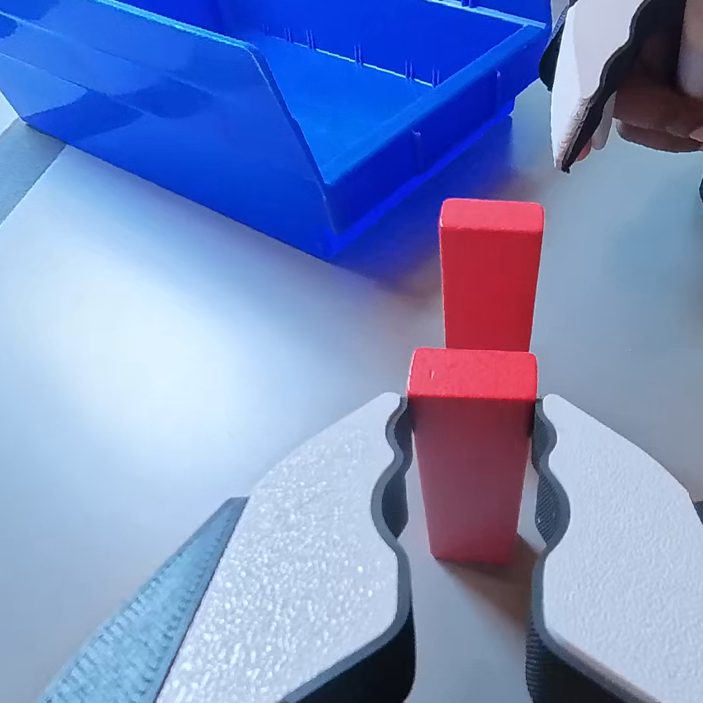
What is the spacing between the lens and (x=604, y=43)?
19.4cm

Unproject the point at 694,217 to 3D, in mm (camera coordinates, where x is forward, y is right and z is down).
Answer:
(294, 192, -75)

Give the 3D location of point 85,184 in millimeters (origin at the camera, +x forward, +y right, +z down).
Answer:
(393, -146, -91)

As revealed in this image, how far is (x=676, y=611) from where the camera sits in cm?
6.2

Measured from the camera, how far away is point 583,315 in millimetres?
257

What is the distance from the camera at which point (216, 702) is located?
0.206 feet

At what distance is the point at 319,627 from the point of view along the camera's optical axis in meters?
0.07

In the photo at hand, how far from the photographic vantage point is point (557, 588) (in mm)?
69

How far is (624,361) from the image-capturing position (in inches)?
9.20

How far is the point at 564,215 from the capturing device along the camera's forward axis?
312 mm

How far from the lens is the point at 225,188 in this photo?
0.33 metres
